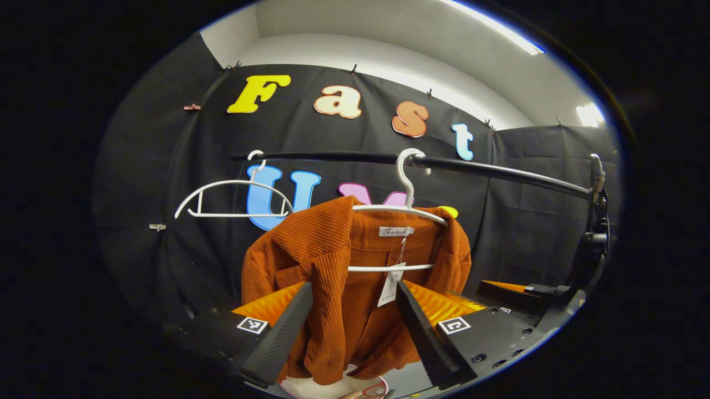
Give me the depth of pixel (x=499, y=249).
Maybe 28.0 in.
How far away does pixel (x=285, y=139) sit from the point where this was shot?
About 27.4 in from the camera.
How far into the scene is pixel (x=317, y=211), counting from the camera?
Around 7.6 in.
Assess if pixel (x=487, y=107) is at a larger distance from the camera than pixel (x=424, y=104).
Yes.
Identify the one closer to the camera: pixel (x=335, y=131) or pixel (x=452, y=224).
Pixel (x=452, y=224) is closest.
